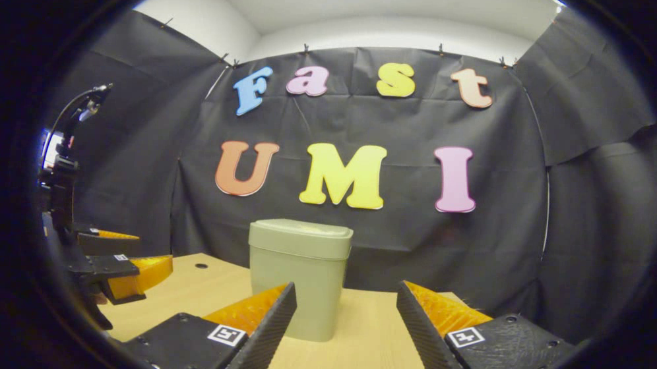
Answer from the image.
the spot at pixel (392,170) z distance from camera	828 millimetres
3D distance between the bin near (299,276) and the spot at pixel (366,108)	851 millimetres
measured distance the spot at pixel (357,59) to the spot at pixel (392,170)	731 millimetres
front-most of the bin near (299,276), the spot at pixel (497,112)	The bin near (299,276)
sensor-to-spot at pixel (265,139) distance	987 millimetres
